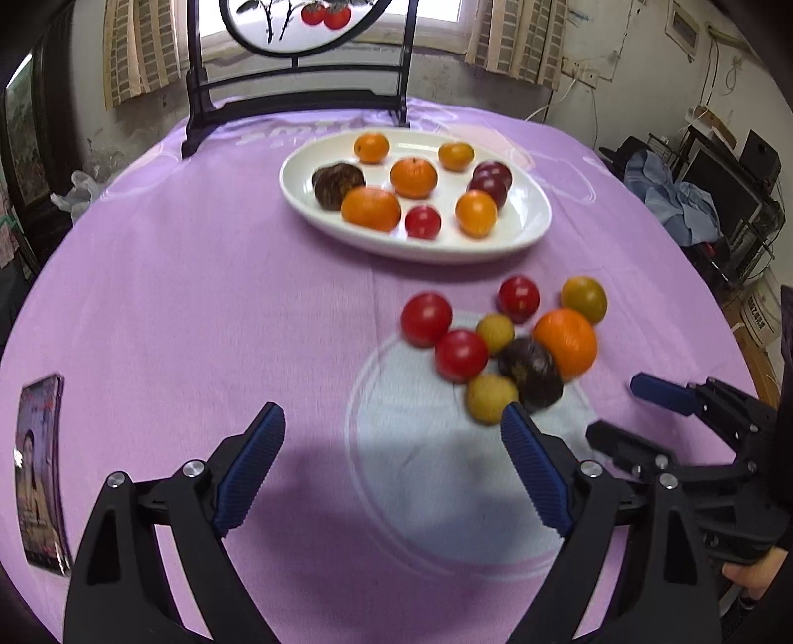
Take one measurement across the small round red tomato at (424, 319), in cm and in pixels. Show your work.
Actual size ≈ 3.2 cm
Edges: (406, 339), (444, 299)
Size in pixels = sqrt((444 - 406)^2 + (339 - 299)^2) = 55 px
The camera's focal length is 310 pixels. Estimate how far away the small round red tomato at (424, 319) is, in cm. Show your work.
Depth = focal length * actual size / size in pixels = 310 * 3.2 / 55 = 18.0 cm
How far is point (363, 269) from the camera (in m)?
0.215
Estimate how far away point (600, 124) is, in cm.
86.9
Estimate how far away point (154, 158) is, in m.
0.320
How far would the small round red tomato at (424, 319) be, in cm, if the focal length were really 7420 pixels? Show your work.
Depth = focal length * actual size / size in pixels = 7420 * 3.2 / 55 = 431.7 cm
